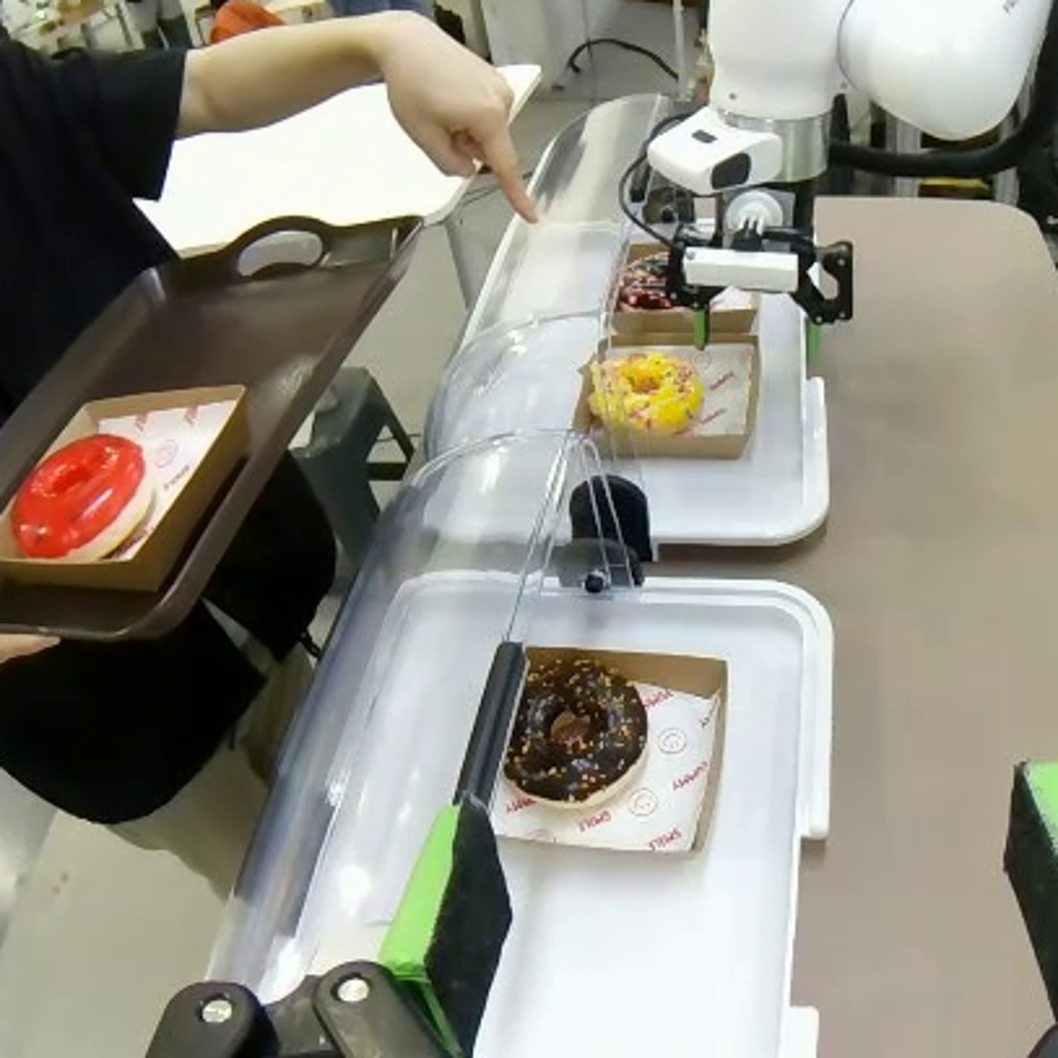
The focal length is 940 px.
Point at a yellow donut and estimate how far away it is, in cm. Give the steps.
Position in the image: (640, 391)
Edges: (593, 392), (703, 392)
Size in the image = 703 - 593 = 110 px
Actual size: about 9.1 cm
Distance = focal length * actual size / size in the image = 940 * 9.1 / 110 = 77.8 cm
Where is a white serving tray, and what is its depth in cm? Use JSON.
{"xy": [640, 989], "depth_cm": 45.7}
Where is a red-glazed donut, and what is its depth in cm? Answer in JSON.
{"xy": [76, 503], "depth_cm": 40.7}
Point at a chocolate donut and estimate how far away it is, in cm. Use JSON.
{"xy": [583, 723], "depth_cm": 54.9}
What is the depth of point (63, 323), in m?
0.544
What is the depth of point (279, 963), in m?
0.462
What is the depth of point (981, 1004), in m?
0.442
